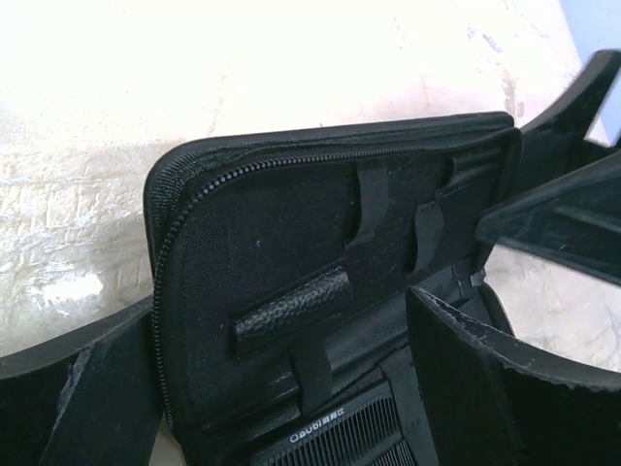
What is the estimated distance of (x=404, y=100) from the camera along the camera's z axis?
0.890ft

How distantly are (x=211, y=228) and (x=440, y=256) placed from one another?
0.15 metres

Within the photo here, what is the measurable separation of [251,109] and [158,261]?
11.5 cm

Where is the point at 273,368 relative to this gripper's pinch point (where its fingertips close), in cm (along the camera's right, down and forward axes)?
(-0.9, 2.9, 0.4)

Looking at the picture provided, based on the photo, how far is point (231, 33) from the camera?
0.19 meters

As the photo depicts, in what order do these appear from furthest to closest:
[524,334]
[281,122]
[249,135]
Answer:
[524,334] > [281,122] > [249,135]

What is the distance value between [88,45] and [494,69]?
0.36 metres

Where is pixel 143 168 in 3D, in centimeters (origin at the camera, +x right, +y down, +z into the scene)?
(-7.1, -2.8, 15.3)

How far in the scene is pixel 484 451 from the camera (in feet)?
0.27

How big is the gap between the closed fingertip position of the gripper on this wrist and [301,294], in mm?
3

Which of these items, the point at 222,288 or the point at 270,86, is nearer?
the point at 222,288

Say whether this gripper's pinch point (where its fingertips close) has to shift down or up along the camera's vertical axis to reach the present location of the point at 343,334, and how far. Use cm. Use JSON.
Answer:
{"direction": "down", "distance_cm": 2.2}

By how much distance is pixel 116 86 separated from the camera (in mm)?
154

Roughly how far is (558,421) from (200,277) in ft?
0.30

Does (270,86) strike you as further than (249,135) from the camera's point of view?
Yes

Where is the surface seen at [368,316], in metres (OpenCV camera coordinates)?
(0.026, 0.040, 0.190)

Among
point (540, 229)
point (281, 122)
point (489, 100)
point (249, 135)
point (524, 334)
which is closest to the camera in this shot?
point (249, 135)

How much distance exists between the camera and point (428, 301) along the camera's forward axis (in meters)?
0.12

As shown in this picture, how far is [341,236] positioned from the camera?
0.16 meters

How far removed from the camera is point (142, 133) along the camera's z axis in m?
0.16

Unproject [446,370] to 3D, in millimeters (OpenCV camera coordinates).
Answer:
(36, 37, 104)

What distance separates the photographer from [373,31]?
0.881ft

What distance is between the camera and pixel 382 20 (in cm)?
27.9

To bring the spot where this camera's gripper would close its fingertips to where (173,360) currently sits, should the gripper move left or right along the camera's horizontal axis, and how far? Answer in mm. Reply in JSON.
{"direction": "left", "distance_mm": 37}

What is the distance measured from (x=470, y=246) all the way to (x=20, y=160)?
0.23m

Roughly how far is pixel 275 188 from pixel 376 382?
12.0 centimetres

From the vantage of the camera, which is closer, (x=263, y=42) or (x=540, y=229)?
(x=540, y=229)
